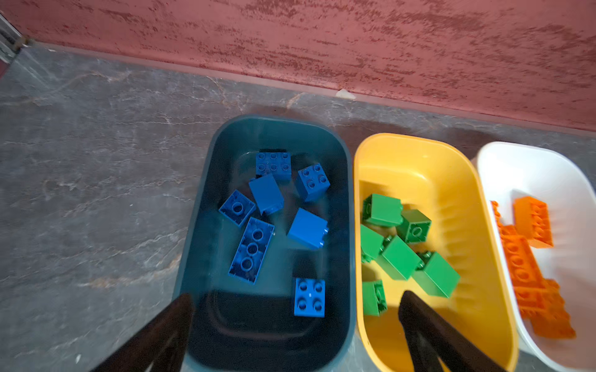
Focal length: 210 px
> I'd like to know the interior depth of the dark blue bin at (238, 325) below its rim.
2.5in
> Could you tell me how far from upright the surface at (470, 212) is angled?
5 deg
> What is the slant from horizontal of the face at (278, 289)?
1 deg
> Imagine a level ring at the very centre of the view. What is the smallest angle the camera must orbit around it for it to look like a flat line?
68 deg
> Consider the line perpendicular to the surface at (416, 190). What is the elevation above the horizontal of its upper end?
86 deg
